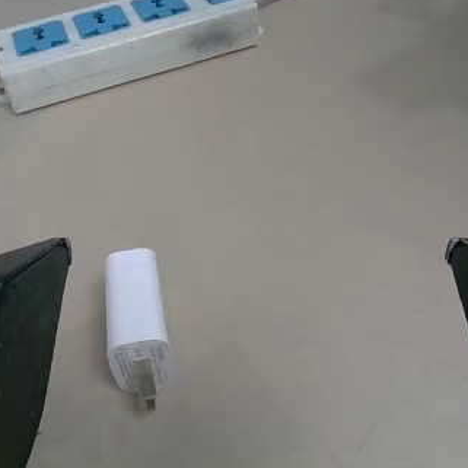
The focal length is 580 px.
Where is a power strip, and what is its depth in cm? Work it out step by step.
Pixel: (83, 51)
Endpoints: (0, 74), (257, 6)
Span in pixels = sqrt((257 - 0)**2 + (74 - 6)**2) = 266 px
Real span ~ 17.0 cm
Depth = focal length * real span / span in pixels = 580 * 17.0 / 266 = 37.1 cm
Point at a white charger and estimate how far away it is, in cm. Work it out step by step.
Pixel: (136, 325)
Endpoints: (122, 251), (150, 410)
Span in pixels = sqrt((150 - 122)**2 + (410 - 251)**2) = 161 px
Real span ~ 6.7 cm
Depth = focal length * real span / span in pixels = 580 * 6.7 / 161 = 24.1 cm
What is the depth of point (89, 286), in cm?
27.8
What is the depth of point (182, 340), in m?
0.255
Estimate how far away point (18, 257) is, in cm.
8.8
